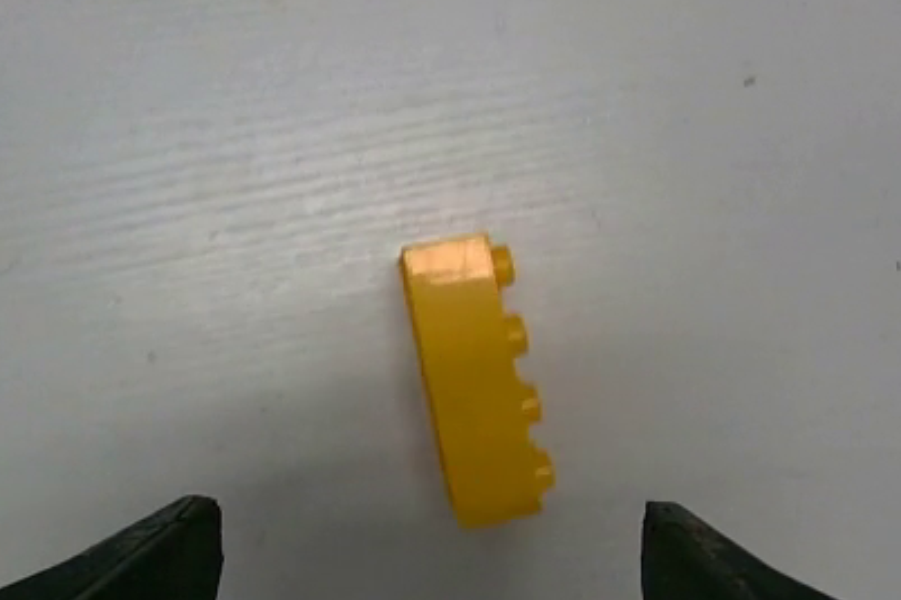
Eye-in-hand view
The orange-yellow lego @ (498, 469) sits 1.9 inches from the gripper's fingertips.
